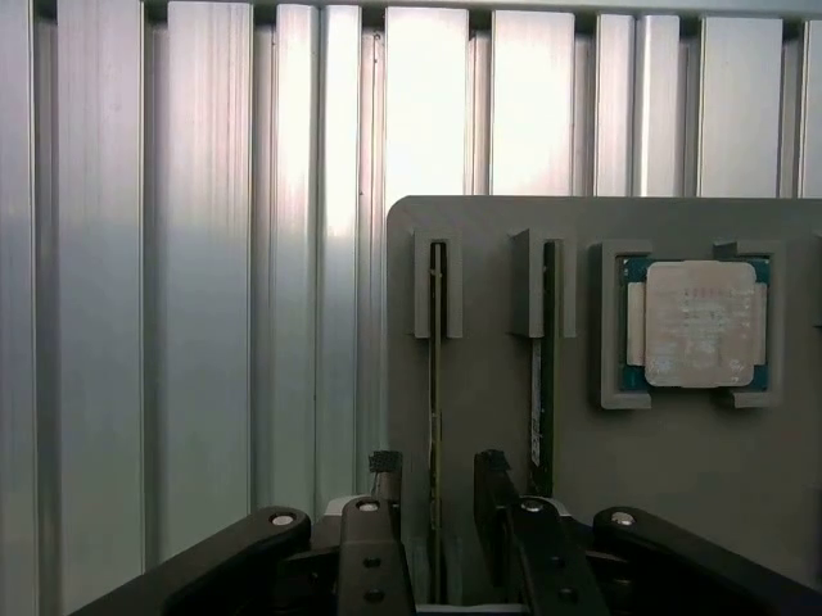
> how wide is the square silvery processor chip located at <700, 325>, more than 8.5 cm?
Nope.
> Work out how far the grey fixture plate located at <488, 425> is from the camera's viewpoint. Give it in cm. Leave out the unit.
18.2
